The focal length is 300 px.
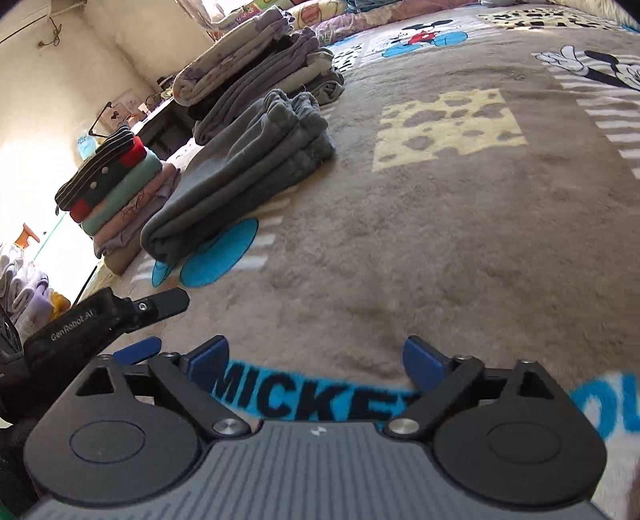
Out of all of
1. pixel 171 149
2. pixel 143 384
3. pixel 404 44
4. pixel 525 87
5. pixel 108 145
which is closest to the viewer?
pixel 143 384

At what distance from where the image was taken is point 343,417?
0.450ft

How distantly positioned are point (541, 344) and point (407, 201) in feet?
0.438

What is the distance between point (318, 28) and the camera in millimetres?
904

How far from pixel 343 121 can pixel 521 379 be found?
34.6cm

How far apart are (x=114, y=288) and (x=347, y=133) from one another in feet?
1.471

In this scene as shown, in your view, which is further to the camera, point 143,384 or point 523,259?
point 523,259

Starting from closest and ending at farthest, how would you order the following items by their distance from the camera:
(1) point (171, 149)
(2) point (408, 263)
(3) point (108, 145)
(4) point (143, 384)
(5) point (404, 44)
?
(4) point (143, 384), (2) point (408, 263), (3) point (108, 145), (5) point (404, 44), (1) point (171, 149)

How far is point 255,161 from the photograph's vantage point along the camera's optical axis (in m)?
0.276

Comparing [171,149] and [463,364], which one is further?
[171,149]

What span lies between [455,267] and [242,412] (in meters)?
0.153

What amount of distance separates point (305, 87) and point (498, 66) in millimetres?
302

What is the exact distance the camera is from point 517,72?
23.1 cm

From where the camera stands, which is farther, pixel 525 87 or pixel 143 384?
pixel 525 87

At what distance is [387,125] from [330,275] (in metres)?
0.188

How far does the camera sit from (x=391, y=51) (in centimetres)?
47.3

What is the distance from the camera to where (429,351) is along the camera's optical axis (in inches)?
4.11

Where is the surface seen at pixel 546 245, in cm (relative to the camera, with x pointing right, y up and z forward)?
(12.6, 1.4, 12.7)

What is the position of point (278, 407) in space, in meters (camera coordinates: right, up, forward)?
(-0.022, -0.079, 0.157)

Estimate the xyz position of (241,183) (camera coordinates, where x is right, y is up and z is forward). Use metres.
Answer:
(-0.075, 0.085, 0.281)

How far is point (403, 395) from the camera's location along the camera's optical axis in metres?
0.129

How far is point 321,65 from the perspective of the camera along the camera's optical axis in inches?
15.61

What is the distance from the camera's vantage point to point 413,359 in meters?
0.114
